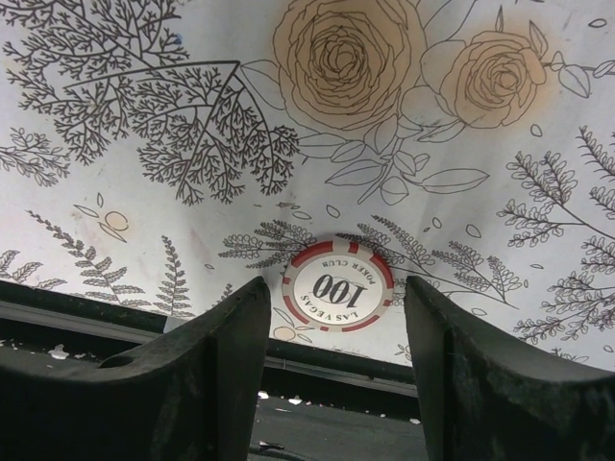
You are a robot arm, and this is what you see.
[INFO] camera range to the point at [397, 362]: 17cm.
[INFO] measured depth of the point at [102, 161]: 13cm.
[INFO] depth at the point at [377, 79]: 11cm.
[INFO] depth of the point at [167, 85]: 12cm.
[INFO] estimated depth of the point at [329, 438]: 20cm.
